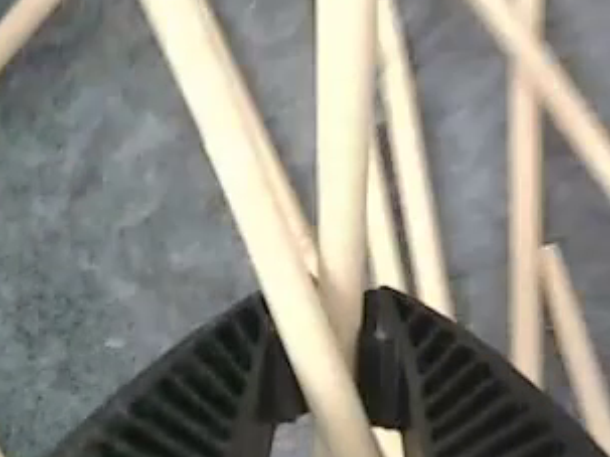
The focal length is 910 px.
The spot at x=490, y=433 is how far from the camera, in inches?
about 4.0 inches
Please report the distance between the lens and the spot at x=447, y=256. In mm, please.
about 194 millimeters
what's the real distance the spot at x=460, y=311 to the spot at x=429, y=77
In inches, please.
about 2.0 inches
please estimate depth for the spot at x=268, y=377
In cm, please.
about 11.6 centimeters
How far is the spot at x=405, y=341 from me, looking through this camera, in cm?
about 11.8 centimeters
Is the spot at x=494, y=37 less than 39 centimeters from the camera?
yes
